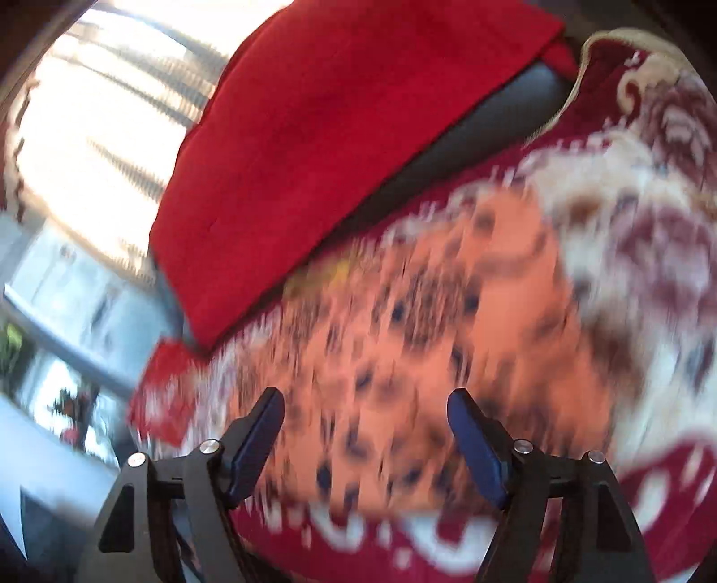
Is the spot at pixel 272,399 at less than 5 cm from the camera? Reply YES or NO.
NO

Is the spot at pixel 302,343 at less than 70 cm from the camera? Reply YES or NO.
YES

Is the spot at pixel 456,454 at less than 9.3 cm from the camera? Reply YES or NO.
NO

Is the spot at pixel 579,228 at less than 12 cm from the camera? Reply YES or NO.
NO

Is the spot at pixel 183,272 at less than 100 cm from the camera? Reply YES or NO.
YES

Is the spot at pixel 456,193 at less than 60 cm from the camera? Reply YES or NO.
YES

